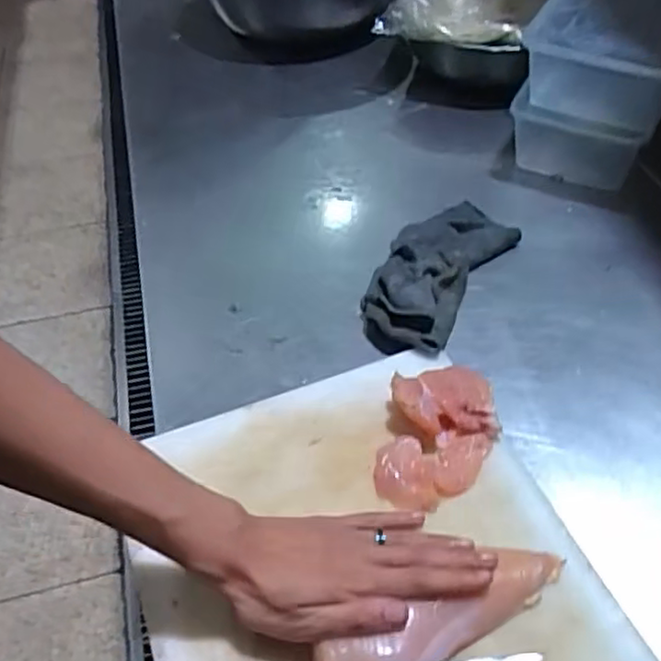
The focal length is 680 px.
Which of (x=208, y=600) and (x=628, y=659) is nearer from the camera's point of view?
(x=628, y=659)

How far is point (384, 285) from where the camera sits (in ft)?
2.12

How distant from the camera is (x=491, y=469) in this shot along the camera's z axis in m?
0.52

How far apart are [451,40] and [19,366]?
0.75 meters

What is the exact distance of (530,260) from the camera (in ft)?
2.35

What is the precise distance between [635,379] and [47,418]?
47.6 cm

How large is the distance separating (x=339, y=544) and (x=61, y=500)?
0.566 feet

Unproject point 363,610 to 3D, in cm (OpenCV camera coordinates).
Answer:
(2.0, 17.4, 40.9)

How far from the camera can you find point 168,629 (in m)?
0.45

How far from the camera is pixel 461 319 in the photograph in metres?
0.65

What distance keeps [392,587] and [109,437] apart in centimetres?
19.6

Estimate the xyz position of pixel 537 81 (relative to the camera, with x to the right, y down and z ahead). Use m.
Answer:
(0.239, -0.286, 0.789)

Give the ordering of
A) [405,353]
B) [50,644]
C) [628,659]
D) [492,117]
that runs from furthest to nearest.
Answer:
[50,644]
[492,117]
[405,353]
[628,659]

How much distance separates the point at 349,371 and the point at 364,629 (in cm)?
24.9

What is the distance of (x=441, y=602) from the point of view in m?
0.42

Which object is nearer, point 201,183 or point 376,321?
point 376,321

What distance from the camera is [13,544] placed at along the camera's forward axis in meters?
1.45

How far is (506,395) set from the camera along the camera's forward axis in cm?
58.7

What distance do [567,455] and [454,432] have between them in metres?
0.10

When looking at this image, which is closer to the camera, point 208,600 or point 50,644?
point 208,600

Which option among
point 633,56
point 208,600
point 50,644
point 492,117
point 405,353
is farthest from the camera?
point 50,644

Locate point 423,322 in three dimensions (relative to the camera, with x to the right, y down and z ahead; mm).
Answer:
(87, -7, 621)

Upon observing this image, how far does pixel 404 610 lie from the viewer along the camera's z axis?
408mm
